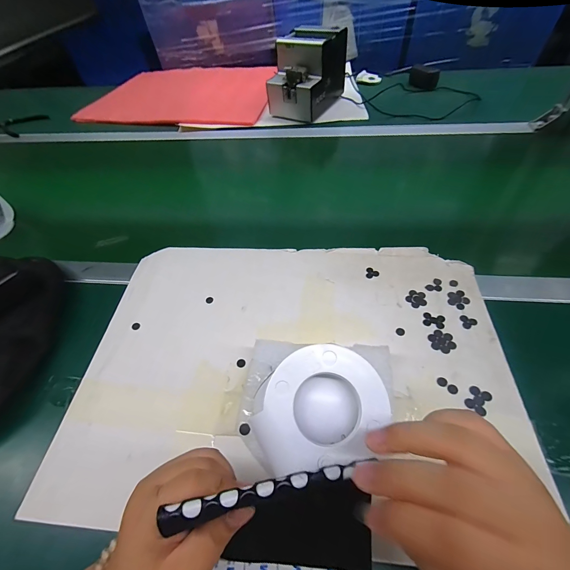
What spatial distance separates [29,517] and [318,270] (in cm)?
40.9

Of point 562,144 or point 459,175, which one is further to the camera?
point 459,175

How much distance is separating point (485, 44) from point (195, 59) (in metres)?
0.927

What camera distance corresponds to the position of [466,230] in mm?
1082

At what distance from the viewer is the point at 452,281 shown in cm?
39.1

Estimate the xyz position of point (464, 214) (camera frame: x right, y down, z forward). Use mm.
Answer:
(673, -265, 1081)

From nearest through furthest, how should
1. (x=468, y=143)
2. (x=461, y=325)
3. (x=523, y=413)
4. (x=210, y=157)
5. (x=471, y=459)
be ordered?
(x=471, y=459) → (x=523, y=413) → (x=461, y=325) → (x=468, y=143) → (x=210, y=157)

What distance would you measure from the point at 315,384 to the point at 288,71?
719 mm

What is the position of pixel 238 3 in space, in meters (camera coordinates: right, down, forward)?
(-0.138, -0.840, 0.858)

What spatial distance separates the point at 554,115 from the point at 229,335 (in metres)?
0.800

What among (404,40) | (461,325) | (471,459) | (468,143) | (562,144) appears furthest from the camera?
(468,143)

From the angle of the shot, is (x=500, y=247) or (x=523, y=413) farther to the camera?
(x=500, y=247)

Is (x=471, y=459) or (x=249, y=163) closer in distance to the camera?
(x=471, y=459)

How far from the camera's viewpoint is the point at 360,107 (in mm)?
744

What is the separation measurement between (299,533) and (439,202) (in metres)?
1.220

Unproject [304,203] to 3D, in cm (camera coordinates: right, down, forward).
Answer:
(9.4, -38.9, 137.5)

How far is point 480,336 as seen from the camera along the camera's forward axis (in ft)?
1.133

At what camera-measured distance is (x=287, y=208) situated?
1388mm

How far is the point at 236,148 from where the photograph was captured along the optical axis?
3.899ft

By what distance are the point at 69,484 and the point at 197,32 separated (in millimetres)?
1195

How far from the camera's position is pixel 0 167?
3.867 ft

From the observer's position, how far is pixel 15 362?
0.345 meters

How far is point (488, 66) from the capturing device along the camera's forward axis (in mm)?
924
